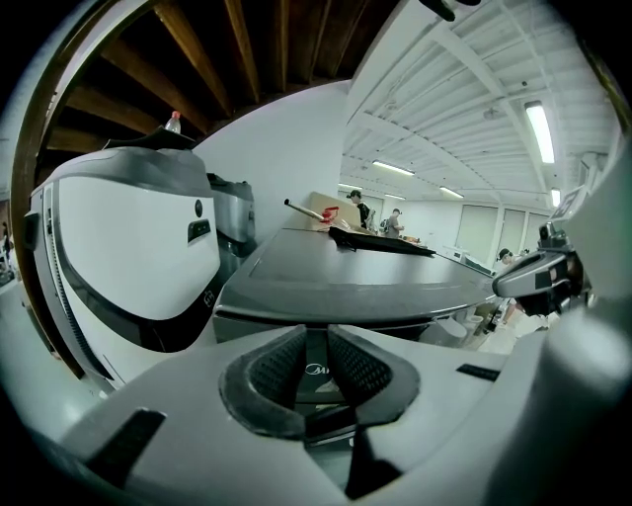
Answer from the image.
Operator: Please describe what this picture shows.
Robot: The picture is a wide-angle view from a gripper in a bright indoor workspace, showing a dark-topped table, large white and grey equipment, and several people in the background.
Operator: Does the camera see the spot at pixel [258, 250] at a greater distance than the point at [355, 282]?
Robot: Yes
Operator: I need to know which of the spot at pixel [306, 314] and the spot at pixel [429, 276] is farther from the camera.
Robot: The spot at pixel [429, 276]
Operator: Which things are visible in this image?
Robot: Visible are a dark table with a black item on it, a large white and grey machine, a clear bottle with a red cap, people, ceiling lights and wooden beams.
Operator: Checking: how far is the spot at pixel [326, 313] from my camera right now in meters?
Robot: 0.12m
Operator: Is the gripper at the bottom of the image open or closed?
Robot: It appears to be open.
